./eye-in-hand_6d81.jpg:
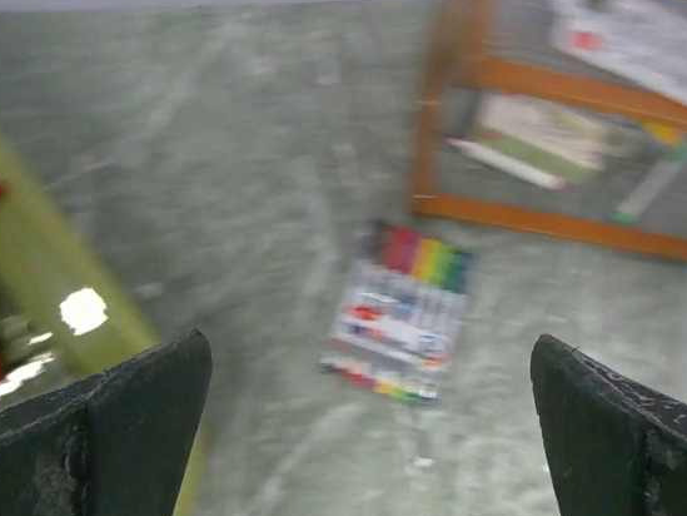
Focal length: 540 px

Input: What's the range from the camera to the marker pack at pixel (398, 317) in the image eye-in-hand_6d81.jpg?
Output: 0.448 meters
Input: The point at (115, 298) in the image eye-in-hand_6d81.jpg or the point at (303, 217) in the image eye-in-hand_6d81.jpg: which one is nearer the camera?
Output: The point at (115, 298) in the image eye-in-hand_6d81.jpg
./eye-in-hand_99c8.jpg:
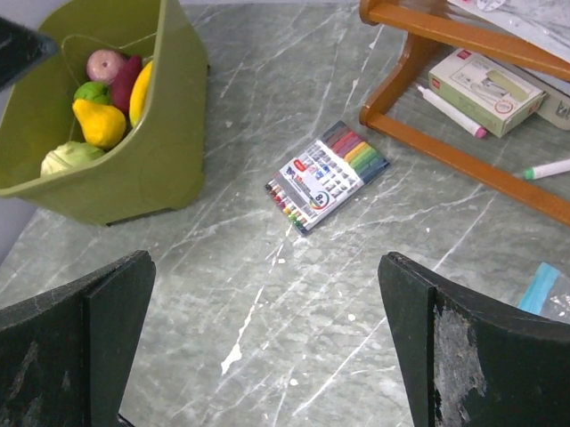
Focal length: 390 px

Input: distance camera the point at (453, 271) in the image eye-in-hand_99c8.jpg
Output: 0.411 meters
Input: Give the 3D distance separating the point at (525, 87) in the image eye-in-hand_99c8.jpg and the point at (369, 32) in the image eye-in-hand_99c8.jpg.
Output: 0.269 meters
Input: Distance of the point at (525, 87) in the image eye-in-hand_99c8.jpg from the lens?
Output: 0.412 meters
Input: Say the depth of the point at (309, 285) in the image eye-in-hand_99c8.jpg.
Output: 0.462 meters
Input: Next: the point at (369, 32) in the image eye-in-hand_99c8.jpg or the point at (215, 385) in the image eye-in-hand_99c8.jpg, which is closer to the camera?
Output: The point at (215, 385) in the image eye-in-hand_99c8.jpg
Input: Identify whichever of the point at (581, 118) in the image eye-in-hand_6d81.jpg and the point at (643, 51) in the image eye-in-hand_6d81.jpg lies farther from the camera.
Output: The point at (581, 118) in the image eye-in-hand_6d81.jpg
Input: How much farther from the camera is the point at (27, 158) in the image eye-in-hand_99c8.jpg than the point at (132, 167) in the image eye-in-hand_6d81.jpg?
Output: 0.102 meters
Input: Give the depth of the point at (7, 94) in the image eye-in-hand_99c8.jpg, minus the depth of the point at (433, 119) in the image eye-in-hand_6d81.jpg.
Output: 0.171 meters
